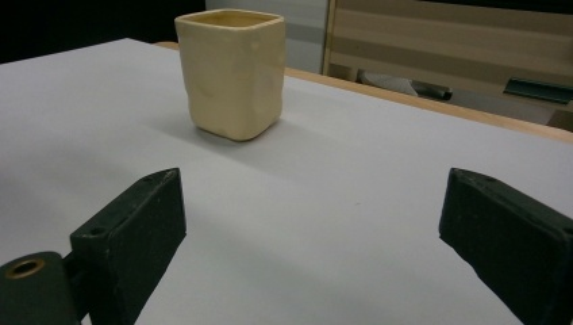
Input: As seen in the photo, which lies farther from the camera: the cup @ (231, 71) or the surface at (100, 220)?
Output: The cup @ (231, 71)
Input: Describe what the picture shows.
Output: A pale yellow, square-sided cup stands on a white tabletop, with two dark gripper fingers in the foreground.
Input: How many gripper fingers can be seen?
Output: Two
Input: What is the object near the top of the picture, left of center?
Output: A cream-colored cup
